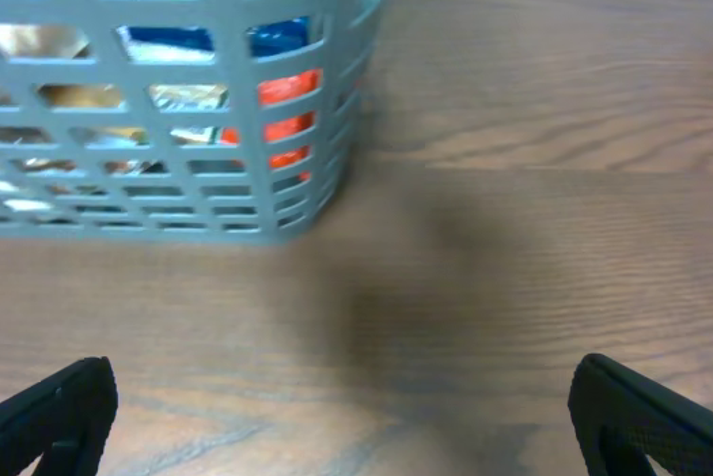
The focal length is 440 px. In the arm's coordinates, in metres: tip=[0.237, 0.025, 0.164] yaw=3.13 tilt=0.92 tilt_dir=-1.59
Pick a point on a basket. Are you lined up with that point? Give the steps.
Basket: pixel (216, 195)
Where the gripper would land if it went straight down: (334, 441)
Error right in the image: about -0.060 m
Error up in the image: about 0.104 m
Image right, in the arm's axes = (cos(yaw), sin(yaw)) = (cos(3.13), sin(3.13)) = (-1.000, 0.012)
Image up, in the arm's axes = (-sin(yaw), cos(yaw)) = (-0.012, -1.000)
Move = error right * image right + error up * image up = -0.060 * (-1.000, 0.012) + 0.104 * (-0.012, -1.000) = (0.059, -0.105) m
New position = tip + move = (0.237, 0.025) + (0.059, -0.105) = (0.296, -0.080) m
Length of the move = sqrt(0.059^2 + (-0.105)^2) = 0.120 m
Lined up (within 0.02 m)? 0.120 >= 0.02, so no
